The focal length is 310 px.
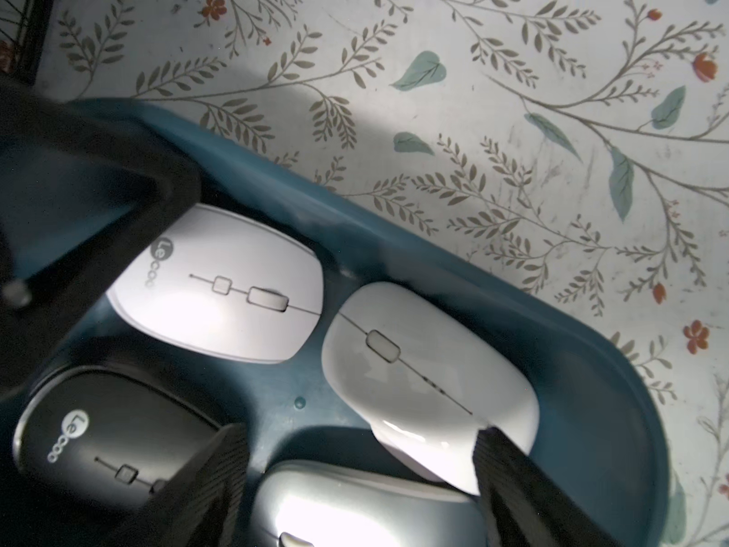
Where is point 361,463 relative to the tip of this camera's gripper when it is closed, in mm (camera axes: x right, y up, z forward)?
(-2, -41, 61)

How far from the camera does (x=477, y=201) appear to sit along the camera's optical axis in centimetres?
17.1

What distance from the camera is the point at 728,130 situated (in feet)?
0.60

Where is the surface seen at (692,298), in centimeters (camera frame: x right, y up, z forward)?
(19.0, -1.3, 17.7)

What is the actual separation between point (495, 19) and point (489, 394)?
193mm

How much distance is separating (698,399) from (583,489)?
11.8 cm

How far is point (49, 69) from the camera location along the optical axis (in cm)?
15.7

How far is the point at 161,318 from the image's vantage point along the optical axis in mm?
128

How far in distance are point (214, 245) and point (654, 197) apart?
241 millimetres

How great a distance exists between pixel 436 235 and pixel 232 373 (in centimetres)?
12.6

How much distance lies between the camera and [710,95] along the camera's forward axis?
0.18 m

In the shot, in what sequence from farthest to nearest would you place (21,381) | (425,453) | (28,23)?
(28,23), (425,453), (21,381)

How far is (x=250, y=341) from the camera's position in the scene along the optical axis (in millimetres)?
133

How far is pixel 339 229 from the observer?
0.12 meters

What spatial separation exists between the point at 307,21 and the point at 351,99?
0.05 meters

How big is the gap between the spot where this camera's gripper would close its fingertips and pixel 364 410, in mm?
41

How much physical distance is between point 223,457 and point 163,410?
0.08 meters

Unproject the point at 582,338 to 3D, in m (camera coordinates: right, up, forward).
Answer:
(0.075, -0.021, 0.106)

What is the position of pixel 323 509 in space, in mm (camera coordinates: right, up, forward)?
(-18, -96, 135)

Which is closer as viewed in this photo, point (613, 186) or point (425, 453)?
point (425, 453)

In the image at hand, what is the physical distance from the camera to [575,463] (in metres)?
0.13

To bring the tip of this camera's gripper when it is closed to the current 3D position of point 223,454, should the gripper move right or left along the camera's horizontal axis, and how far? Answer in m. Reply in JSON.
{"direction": "left", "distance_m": 0.038}

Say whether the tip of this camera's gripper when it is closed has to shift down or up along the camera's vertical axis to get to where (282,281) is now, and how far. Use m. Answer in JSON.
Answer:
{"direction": "up", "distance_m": 0.045}

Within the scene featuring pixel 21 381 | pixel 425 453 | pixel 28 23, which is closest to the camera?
pixel 21 381

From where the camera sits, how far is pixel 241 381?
6.13 inches

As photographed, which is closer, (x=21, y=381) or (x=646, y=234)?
(x=21, y=381)

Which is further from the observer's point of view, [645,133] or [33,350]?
[645,133]
